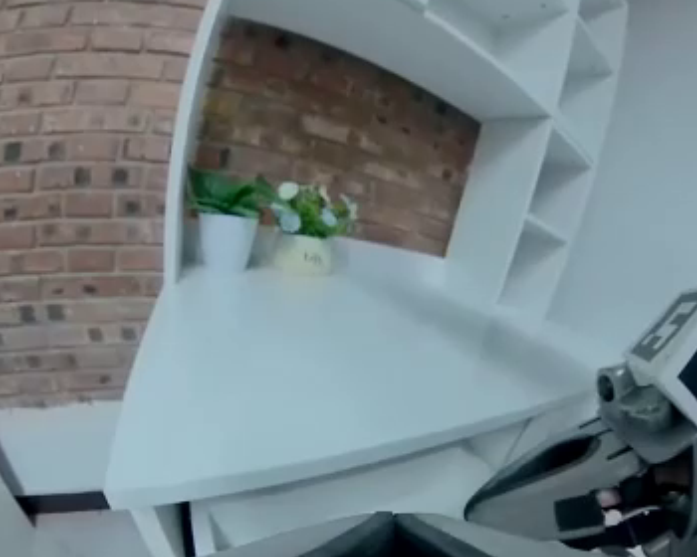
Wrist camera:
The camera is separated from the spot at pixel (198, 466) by 128 mm.
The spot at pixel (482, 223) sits 795 mm from the camera.
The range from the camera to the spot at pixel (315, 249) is 626 mm.
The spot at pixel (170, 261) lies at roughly 413 mm from the camera.
